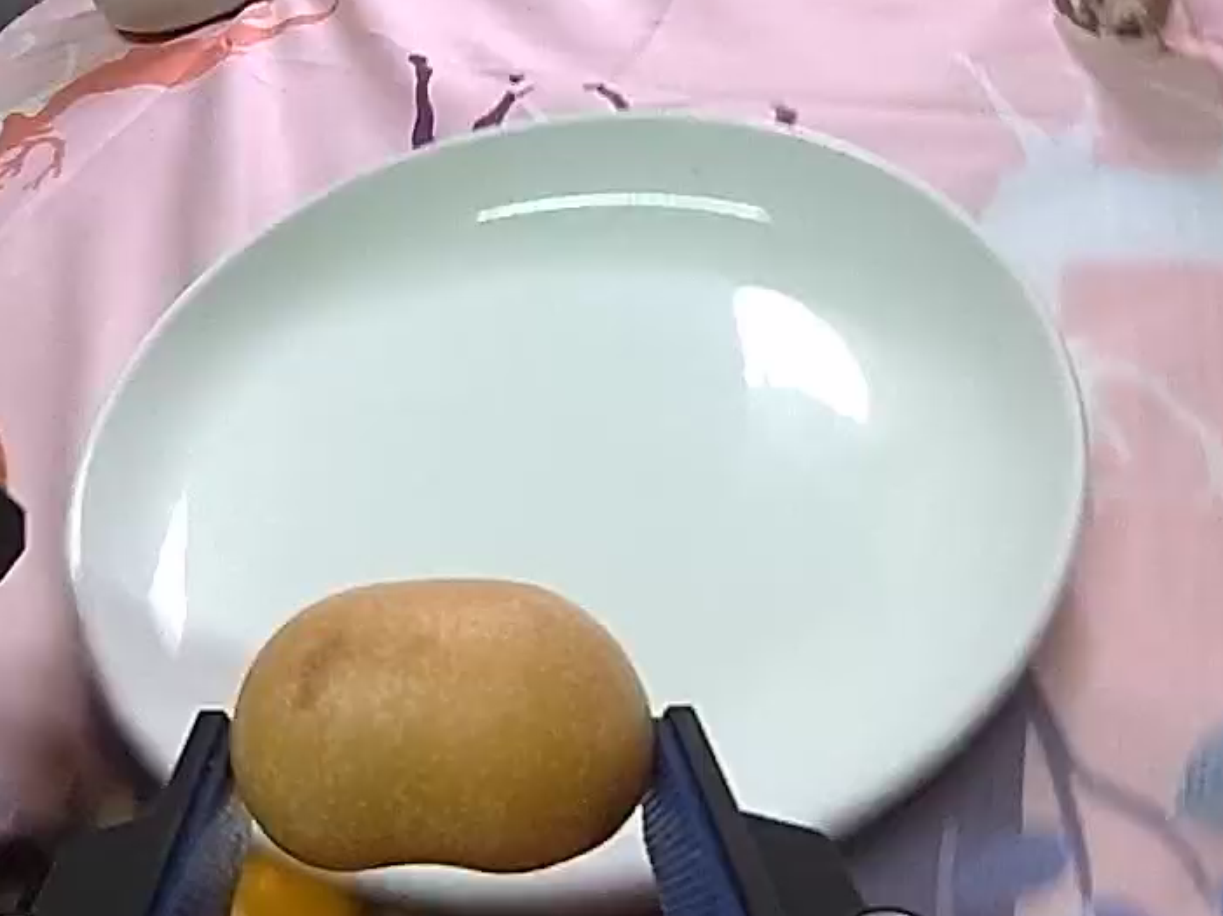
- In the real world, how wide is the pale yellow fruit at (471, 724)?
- The pale yellow fruit at (471, 724) is roughly 3.0 cm across.
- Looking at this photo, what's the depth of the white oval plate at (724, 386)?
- In camera coordinates, the white oval plate at (724, 386) has a depth of 28.5 cm.
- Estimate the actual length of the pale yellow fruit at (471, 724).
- The estimated length of the pale yellow fruit at (471, 724) is 4.5 cm.
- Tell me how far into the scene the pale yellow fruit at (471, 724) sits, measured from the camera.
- From the viewpoint of this photo, the pale yellow fruit at (471, 724) is 10.4 cm away.
